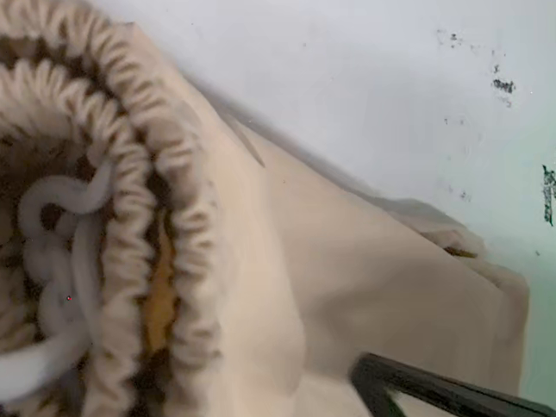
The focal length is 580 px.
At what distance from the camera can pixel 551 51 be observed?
631 mm

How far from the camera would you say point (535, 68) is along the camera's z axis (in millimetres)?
611

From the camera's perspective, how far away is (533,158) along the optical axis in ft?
1.92

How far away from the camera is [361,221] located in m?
0.42

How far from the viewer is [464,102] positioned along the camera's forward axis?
0.54 meters

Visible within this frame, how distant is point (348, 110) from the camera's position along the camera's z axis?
0.45m

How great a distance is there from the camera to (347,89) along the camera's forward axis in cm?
45.6

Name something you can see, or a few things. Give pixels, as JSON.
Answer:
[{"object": "beige shorts", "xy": [282, 373]}]
